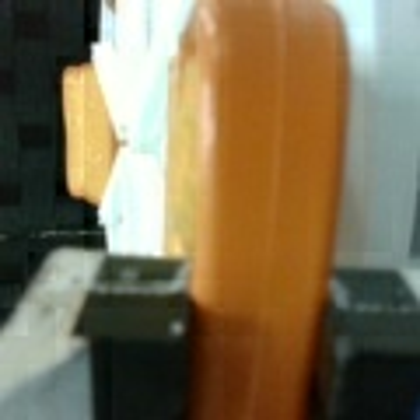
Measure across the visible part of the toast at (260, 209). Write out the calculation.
Physical size ≈ 1.4 cm
Edge pixels: (202, 209), (335, 211)
Apparent size = √((335 − 202)² + (211 − 209)²) = 133 px
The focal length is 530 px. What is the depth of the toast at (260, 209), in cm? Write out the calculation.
Distance from the camera = focal length × physical size ÷ apparent size = 530 × 1.4 ÷ 133 = 5.6 cm
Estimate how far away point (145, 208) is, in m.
0.179
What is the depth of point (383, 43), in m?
0.089
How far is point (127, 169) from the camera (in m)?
0.213
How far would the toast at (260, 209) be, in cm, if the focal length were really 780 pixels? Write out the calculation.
Distance from the camera = focal length × physical size ÷ apparent size = 780 × 1.4 ÷ 133 = 8.2 cm
